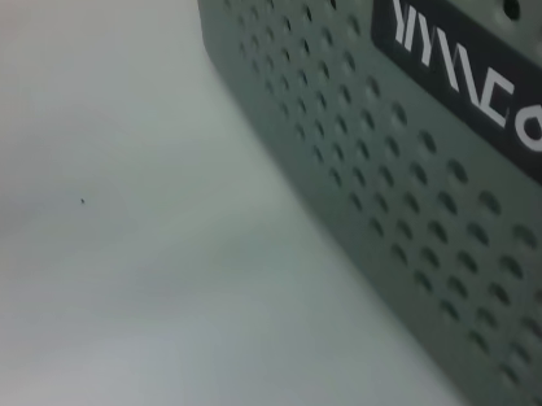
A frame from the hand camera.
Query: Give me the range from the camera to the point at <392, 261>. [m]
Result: 0.210 m, roughly.
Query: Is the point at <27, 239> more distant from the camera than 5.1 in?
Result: yep
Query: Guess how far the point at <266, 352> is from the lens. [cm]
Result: 22.8 cm from the camera.
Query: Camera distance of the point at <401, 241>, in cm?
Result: Looks like 20.1 cm.
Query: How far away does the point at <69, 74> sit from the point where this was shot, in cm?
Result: Somewhere near 30.5 cm.
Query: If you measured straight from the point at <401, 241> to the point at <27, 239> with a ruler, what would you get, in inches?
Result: 4.9 in
